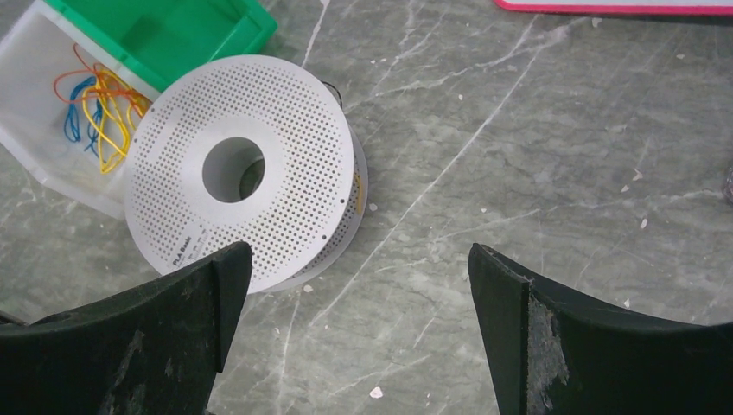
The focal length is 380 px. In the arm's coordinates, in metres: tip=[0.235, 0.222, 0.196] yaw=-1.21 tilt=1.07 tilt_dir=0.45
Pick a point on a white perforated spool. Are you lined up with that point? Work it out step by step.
White perforated spool: pixel (251, 98)
Where the gripper would land, going straight down: (401, 268)
Error right in the image ≈ -0.116 m
Error up in the image ≈ 0.137 m
Image right, in the arm's axes = (cos(yaw), sin(yaw)) = (cos(-1.21), sin(-1.21)) = (0.353, -0.936)
Image up, in the arm's axes = (-sin(yaw), cos(yaw)) = (0.936, 0.353)
Move = error right · image right + error up · image up = -0.116 · (0.353, -0.936) + 0.137 · (0.936, 0.353) = (0.087, 0.157) m
Target = tip + move = (0.235, 0.222) + (0.087, 0.157) = (0.322, 0.379) m
Length of the move = √(0.087² + 0.157²) = 0.179 m
Lined up (within 0.02 m)? 0.179 ≥ 0.02, so no
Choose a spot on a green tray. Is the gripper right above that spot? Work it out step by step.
Green tray: pixel (163, 36)
Where the gripper would land, going straight down: (401, 268)
Error right in the image ≈ -0.261 m
Error up in the image ≈ 0.257 m
Image right, in the arm's axes = (cos(yaw), sin(yaw)) = (cos(-1.21), sin(-1.21)) = (0.353, -0.936)
Image up, in the arm's axes = (-sin(yaw), cos(yaw)) = (0.936, 0.353)
Move = error right · image right + error up · image up = -0.261 · (0.353, -0.936) + 0.257 · (0.936, 0.353) = (0.148, 0.335) m
Target = tip + move = (0.235, 0.222) + (0.148, 0.335) = (0.383, 0.557) m
Length of the move = √(0.148² + 0.335²) = 0.366 m
Lined up (within 0.02 m)? 0.366 ≥ 0.02, so no
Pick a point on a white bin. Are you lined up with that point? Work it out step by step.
White bin: pixel (36, 54)
Where the gripper would land, going straight down: (401, 268)
Error right in the image ≈ -0.350 m
Error up in the image ≈ 0.208 m
Image right, in the arm's axes = (cos(yaw), sin(yaw)) = (cos(-1.21), sin(-1.21)) = (0.353, -0.936)
Image up, in the arm's axes = (-sin(yaw), cos(yaw)) = (0.936, 0.353)
Move = error right · image right + error up · image up = -0.350 · (0.353, -0.936) + 0.208 · (0.936, 0.353) = (0.071, 0.401) m
Target = tip + move = (0.235, 0.222) + (0.071, 0.401) = (0.306, 0.623) m
Length of the move = √(0.071² + 0.401²) = 0.407 m
Lined up (within 0.02 m)? 0.407 ≥ 0.02, so no
